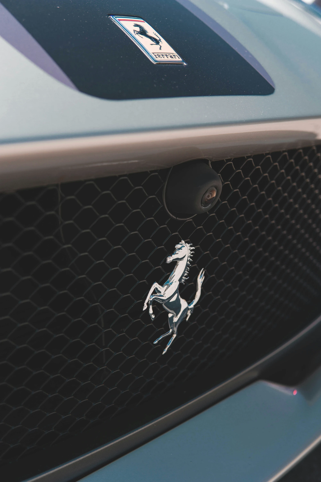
Length of the chrome horse emblem at <172, 291>? Round it.
=> around 3 inches
Distance between the chrome horse emblem at <172, 291> and the black rubber camera housing at <191, 189> please
Round it.
=> Just about 3 inches.
Depth to the chrome horse emblem at <172, 291>, please. Round it.
=> The camera is 20 inches from the chrome horse emblem at <172, 291>.
Check whether the width of the black rubber camera housing is under 2.4 inches.
=> yep
